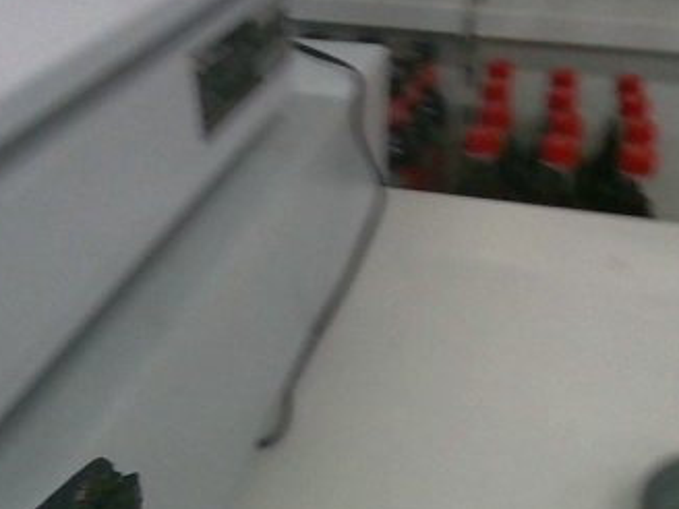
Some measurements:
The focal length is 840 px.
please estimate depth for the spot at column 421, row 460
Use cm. 37.7 cm
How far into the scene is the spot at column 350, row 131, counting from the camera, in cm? 45.6 cm
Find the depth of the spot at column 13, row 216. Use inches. 7.8 in
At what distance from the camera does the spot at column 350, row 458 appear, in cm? 37.7 cm
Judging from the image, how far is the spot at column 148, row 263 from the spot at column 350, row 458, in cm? 14.0 cm
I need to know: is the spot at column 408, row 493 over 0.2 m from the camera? yes
